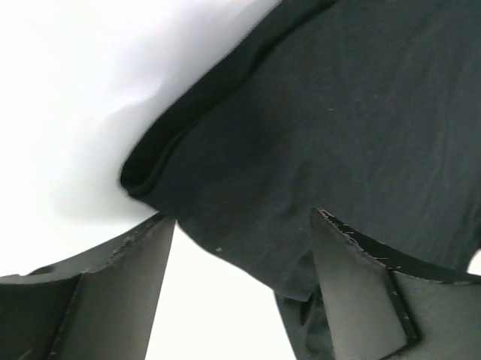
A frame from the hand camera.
Test item: indicate whether the black t-shirt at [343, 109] is located left or right of the gripper. Answer in a sentence. Horizontally, the black t-shirt is offset from the gripper to the right.
From the camera, how far is the black t-shirt? Answer in a sentence. Looking through the camera, the black t-shirt is about 19.0 cm away.
